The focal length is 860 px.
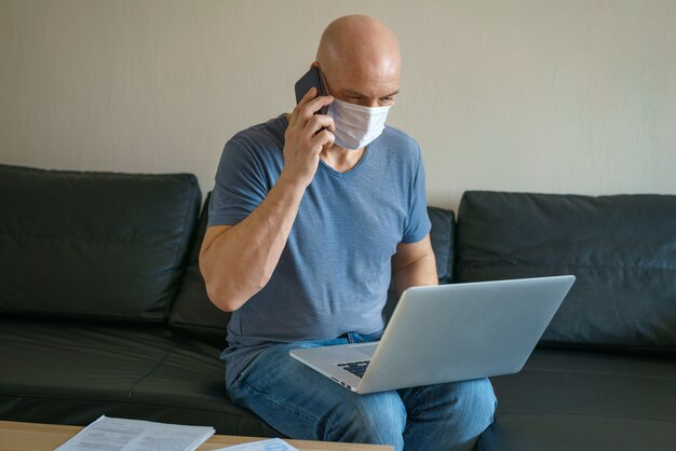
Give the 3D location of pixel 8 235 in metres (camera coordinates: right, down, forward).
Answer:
(-0.90, 0.03, 2.36)

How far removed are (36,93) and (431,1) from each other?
49.3 inches

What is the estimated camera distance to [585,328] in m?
2.20

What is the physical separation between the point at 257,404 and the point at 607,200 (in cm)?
117

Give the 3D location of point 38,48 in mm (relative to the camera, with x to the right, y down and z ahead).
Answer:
(-930, -551, 2678)

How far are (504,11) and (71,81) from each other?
4.37 ft

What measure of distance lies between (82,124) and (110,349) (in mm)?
881

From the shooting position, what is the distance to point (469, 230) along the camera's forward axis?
236 centimetres

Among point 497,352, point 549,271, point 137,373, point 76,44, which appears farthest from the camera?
point 76,44

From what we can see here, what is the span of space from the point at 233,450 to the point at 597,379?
3.35 ft

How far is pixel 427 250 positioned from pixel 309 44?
2.86 ft

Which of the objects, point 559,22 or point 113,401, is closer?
point 113,401

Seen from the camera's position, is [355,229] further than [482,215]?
No

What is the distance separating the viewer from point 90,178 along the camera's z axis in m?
2.43

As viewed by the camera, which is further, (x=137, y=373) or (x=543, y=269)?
(x=543, y=269)

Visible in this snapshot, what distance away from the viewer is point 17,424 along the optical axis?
4.76ft

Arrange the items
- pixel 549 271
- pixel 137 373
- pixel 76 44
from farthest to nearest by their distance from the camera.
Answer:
pixel 76 44, pixel 549 271, pixel 137 373

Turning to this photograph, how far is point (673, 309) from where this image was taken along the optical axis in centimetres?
221

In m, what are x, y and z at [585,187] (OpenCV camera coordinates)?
(0.73, -0.11, 2.54)

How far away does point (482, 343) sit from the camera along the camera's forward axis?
1.55 metres

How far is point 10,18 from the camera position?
8.78ft

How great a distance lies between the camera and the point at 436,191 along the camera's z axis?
2.59m

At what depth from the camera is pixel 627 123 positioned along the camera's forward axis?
2504 mm
